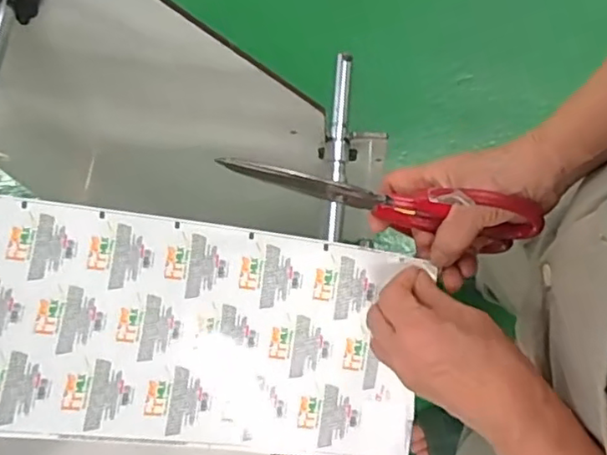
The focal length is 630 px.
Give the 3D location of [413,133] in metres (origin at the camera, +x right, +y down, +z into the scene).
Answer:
(0.238, -0.202, 1.344)

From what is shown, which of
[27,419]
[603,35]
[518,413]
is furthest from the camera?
[603,35]

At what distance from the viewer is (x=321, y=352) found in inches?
19.57

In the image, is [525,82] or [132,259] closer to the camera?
[132,259]

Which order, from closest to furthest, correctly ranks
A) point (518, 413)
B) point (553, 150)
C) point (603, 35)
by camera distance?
point (518, 413), point (553, 150), point (603, 35)

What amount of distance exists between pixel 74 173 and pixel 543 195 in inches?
33.44

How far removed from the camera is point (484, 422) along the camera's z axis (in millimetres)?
367

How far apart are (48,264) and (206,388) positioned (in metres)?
0.153

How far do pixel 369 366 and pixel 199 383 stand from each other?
132 mm

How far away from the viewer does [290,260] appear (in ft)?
1.599

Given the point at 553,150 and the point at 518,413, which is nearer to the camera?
the point at 518,413

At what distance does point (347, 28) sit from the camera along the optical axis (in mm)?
1791

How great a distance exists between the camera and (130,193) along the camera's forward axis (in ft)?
3.654

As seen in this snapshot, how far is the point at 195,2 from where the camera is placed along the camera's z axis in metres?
1.782

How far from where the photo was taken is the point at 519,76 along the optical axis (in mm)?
1892

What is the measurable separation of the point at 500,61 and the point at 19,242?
5.581ft

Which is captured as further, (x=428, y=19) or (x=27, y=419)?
(x=428, y=19)

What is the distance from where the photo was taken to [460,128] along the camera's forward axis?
1.340m

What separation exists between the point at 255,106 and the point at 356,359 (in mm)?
357

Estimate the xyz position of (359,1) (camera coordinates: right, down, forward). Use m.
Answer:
(0.158, -0.646, 1.764)

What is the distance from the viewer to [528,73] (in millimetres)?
1887

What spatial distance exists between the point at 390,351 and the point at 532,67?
169.9cm

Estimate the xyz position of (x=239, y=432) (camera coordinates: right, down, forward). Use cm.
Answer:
(-4.9, 15.8, 49.8)
